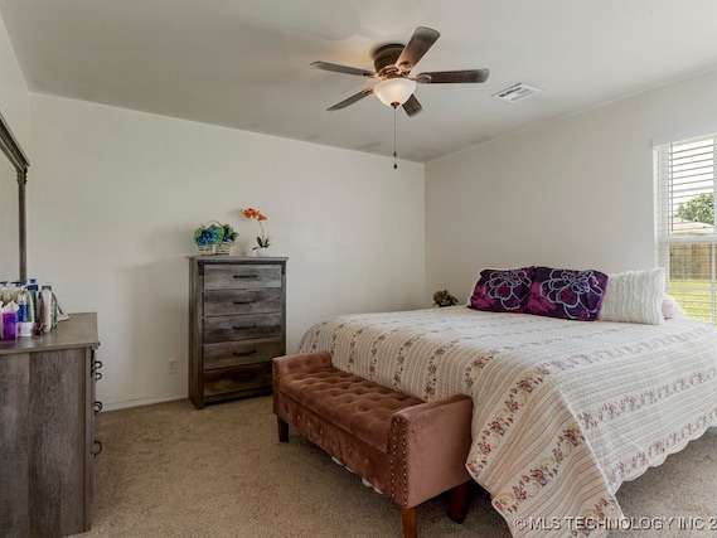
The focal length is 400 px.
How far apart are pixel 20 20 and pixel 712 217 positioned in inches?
176

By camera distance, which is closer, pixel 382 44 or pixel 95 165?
pixel 382 44

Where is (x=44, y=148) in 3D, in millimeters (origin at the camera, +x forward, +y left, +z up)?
(2897, 2387, 920)

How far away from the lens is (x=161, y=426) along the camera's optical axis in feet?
9.14

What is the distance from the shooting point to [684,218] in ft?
9.80

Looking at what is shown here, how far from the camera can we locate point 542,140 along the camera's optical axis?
12.4 ft

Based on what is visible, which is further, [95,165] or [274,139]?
[274,139]

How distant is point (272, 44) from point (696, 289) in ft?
10.9

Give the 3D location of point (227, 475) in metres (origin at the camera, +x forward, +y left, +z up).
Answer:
(2.14, 0.72, -1.13)

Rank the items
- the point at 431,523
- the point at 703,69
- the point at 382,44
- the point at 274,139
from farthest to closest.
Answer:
the point at 274,139 > the point at 703,69 > the point at 382,44 > the point at 431,523

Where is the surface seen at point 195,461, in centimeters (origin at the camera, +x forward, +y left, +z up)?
(229, 96, -113)

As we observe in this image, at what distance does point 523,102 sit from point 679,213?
1.41 meters

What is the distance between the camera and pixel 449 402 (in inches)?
68.0

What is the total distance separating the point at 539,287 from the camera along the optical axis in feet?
10.3

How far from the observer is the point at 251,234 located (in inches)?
149

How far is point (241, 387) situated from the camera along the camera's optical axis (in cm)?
328

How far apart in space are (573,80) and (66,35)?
3278mm

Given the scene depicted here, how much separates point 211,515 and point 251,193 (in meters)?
2.76

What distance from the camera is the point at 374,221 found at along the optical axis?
15.3 feet

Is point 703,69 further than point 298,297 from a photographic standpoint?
No

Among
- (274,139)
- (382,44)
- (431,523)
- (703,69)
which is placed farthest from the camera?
(274,139)

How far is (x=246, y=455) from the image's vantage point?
2.37 m

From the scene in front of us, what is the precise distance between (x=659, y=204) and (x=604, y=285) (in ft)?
2.61
